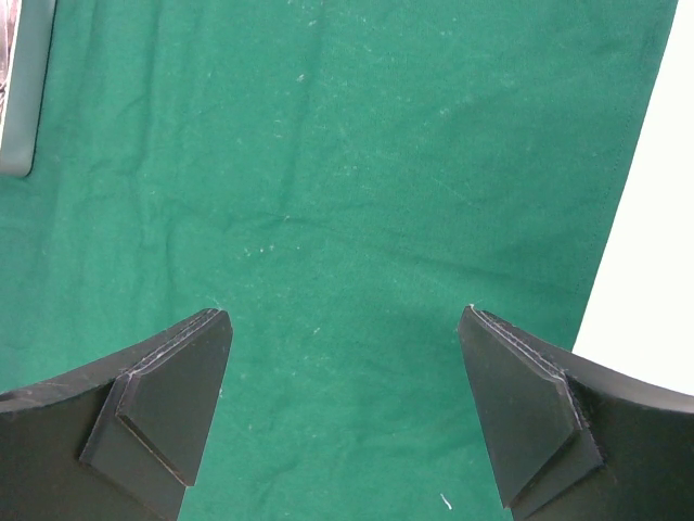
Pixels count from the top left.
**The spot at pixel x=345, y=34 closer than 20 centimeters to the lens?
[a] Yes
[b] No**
b

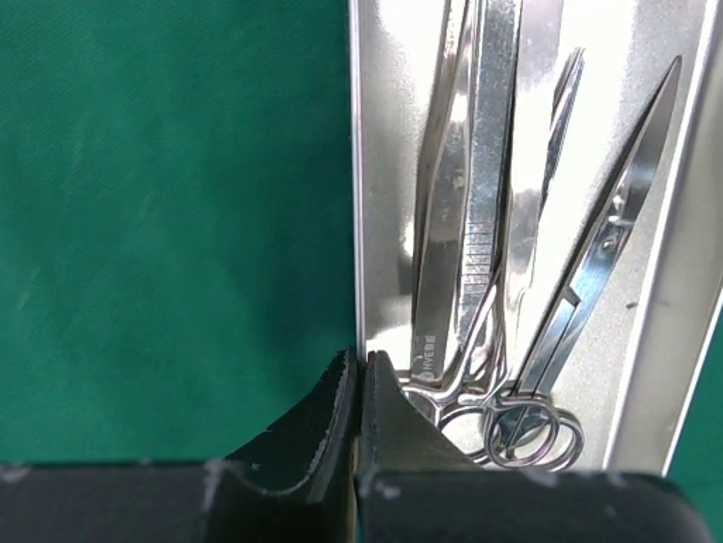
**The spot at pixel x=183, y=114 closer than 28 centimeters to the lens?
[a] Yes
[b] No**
a

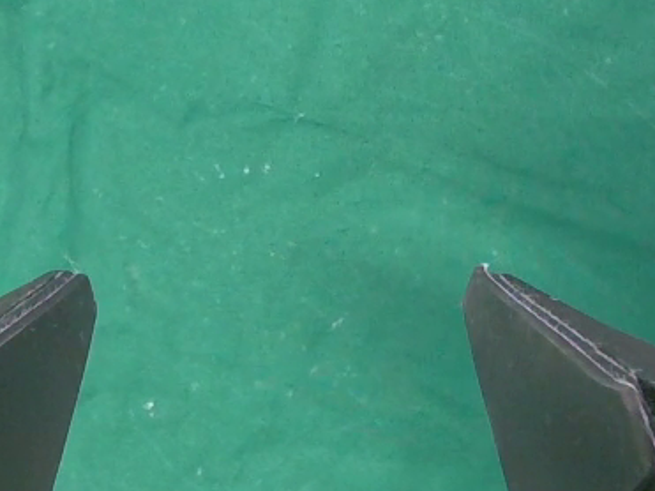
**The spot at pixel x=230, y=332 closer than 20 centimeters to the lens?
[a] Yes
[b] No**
b

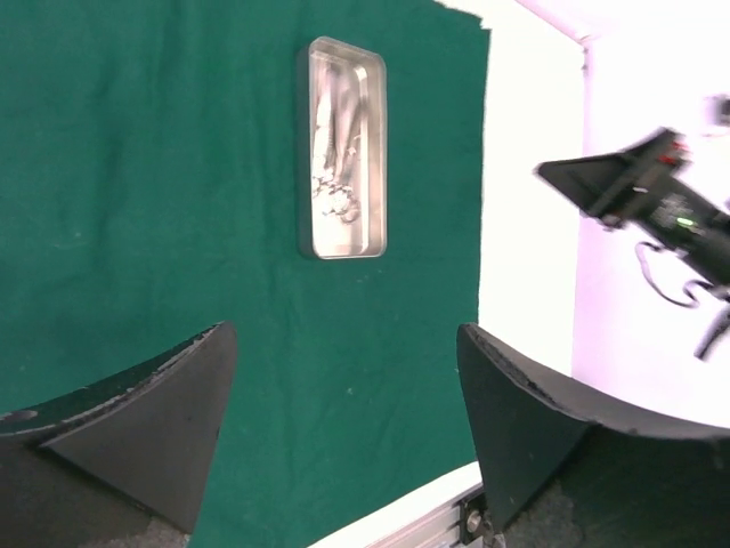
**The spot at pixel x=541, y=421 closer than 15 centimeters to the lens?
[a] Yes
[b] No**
a

